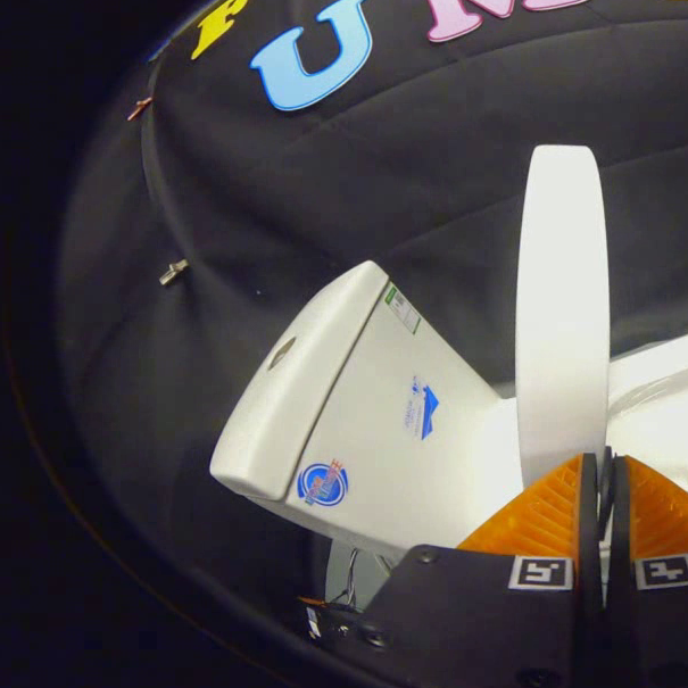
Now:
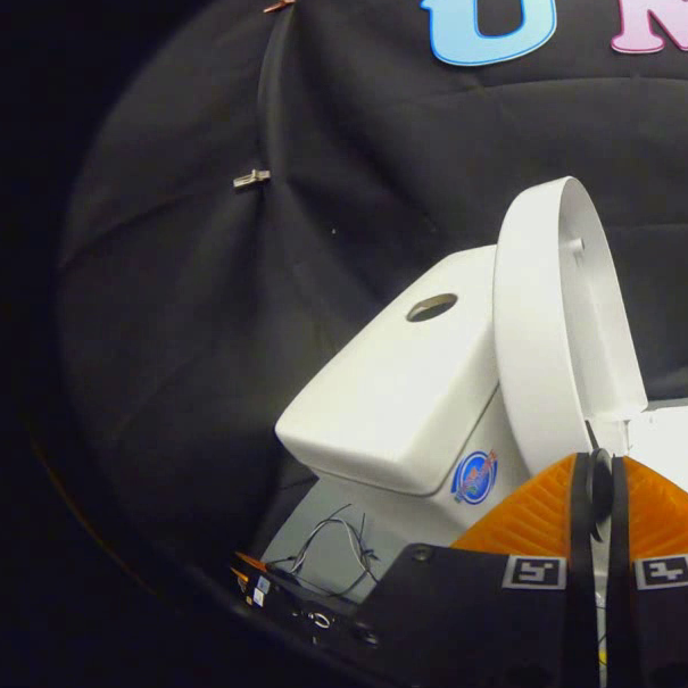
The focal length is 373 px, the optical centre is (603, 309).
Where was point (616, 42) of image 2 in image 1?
[433, 34]
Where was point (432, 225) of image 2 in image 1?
[332, 261]
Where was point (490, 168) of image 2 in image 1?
[359, 192]
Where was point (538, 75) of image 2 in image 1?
[370, 92]
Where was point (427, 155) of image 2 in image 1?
[304, 199]
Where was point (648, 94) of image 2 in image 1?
[481, 72]
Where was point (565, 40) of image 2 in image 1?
[385, 50]
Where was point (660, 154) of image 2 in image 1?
[509, 123]
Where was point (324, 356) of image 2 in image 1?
hidden
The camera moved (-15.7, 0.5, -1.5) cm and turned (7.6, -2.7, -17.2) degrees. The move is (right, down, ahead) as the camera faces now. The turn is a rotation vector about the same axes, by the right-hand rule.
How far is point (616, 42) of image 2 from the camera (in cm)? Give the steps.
Same point in image 1: (433, 34)
Lens distortion: too large to triangulate
Estimated depth ≈ 59.3 cm
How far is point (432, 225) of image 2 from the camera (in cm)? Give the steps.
Same point in image 1: (332, 261)
Lens distortion: too large to triangulate
Estimated depth ≈ 79.9 cm
